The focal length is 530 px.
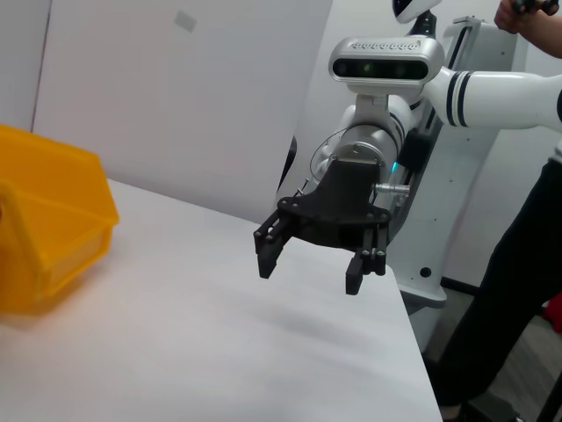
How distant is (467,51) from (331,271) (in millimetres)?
1487

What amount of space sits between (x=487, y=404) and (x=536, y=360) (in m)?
0.948

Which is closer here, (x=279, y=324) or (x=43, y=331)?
(x=43, y=331)

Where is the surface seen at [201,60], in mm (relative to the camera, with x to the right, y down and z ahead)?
(-113, -235, 825)

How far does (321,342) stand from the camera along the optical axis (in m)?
0.548

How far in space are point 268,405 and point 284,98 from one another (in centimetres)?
53.1

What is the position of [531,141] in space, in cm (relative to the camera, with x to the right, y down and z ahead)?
(133.7, -37.6, 281.8)

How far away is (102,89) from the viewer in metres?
0.837

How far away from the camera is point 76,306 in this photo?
0.488 metres

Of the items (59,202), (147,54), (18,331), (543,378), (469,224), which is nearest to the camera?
(18,331)

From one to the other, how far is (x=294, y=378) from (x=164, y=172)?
1.626ft

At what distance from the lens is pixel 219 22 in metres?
0.808

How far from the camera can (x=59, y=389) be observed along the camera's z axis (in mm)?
385

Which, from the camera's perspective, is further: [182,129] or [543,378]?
[543,378]

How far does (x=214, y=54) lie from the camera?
82.2 cm

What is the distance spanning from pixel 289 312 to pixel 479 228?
2628 millimetres

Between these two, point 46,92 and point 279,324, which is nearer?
point 279,324

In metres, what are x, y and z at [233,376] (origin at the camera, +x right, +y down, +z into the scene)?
(-0.036, 0.138, 0.453)

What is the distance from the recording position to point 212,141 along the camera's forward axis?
33.96 inches

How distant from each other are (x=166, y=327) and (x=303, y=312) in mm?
167

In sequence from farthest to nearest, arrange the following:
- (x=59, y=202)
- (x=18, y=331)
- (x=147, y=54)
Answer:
(x=147, y=54), (x=59, y=202), (x=18, y=331)

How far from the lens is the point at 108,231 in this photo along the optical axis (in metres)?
0.530

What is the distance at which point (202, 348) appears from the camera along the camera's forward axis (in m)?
0.480
